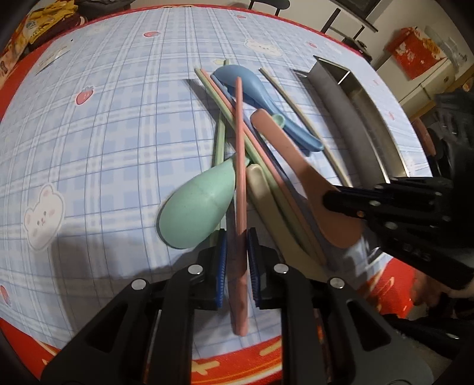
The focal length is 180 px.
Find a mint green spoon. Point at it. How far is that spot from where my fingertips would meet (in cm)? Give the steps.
Where the fingertips would meet: at (236, 237), depth ≈ 13.1 cm
Mint green spoon: at (196, 207), depth ≈ 11.6 cm
Ahead = object depth - fingertip depth = 11.6 - 13.1 = -1.5 cm
Right of the fingertips ≈ -2.6 cm
Down from the fingertips ≈ -2.3 cm
Total distance = √(ahead² + right² + down²) = √((-1.5)² + (-2.6)² + (-2.3)²) = 3.8 cm
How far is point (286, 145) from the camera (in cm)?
14.7
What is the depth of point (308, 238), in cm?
14.2
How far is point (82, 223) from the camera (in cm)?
10.4
